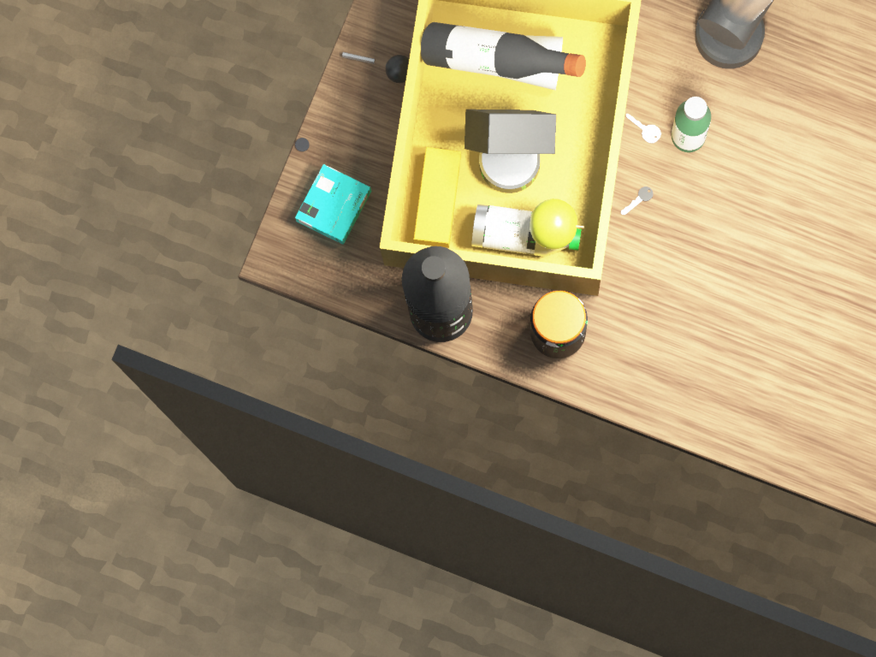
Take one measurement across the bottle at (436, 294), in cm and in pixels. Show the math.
Real size ≈ 8.4 cm
Endpoints: (405, 298), (470, 290)
Size in the image = sqrt((470 - 405)^2 + (298 - 290)^2) = 65 px
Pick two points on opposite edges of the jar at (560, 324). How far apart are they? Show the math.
Real size ≈ 7.4 cm
Endpoints: (530, 324), (586, 324)
Size in the image = 586 - 530 = 56 px
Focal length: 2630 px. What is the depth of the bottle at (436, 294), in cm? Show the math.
Distance from the camera = focal length * real size / size in the image = 2630 * 8.4 / 65 = 339.9 cm
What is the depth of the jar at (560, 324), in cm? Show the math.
Distance from the camera = focal length * real size / size in the image = 2630 * 7.4 / 56 = 347.5 cm
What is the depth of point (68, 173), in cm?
456.7
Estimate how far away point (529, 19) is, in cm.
370.5
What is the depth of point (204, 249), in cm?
453.6
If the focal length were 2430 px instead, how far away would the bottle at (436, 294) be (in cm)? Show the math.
Distance from the camera = focal length * real size / size in the image = 2430 * 8.4 / 65 = 314.0 cm
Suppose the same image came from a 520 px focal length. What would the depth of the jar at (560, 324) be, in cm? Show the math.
Distance from the camera = focal length * real size / size in the image = 520 * 7.4 / 56 = 68.7 cm
